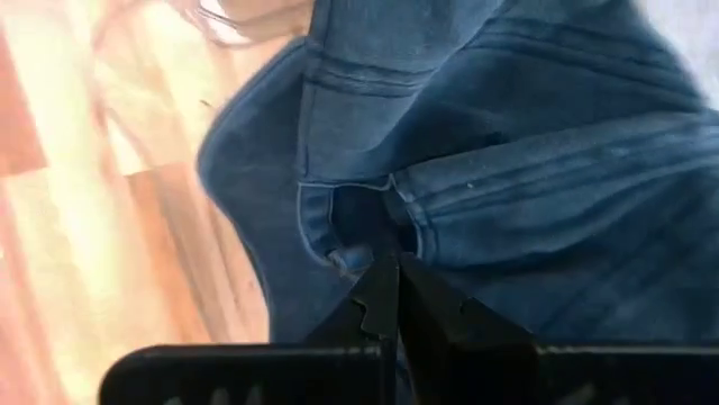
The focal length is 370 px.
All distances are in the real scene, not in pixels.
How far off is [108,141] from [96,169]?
0.02 m

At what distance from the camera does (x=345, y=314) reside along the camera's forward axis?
0.07 m

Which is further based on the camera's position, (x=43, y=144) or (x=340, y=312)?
(x=43, y=144)

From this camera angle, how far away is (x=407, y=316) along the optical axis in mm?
86

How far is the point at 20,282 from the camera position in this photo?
0.799ft

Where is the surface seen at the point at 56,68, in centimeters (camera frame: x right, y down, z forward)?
(-20.8, -9.2, 24.3)

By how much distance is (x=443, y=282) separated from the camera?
83 mm

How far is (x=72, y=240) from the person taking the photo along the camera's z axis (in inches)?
9.72

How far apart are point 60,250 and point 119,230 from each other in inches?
1.61

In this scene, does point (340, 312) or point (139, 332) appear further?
point (139, 332)

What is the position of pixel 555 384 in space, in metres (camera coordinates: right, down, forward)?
(0.019, 0.018, 0.036)

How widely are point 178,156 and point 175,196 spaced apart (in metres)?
0.03

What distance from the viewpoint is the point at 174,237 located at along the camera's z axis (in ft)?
0.83

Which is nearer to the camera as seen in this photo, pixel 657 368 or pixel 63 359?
pixel 657 368

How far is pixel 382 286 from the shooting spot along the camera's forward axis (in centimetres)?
8.0

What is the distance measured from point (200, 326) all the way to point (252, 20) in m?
0.22

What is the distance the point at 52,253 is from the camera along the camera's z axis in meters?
0.25
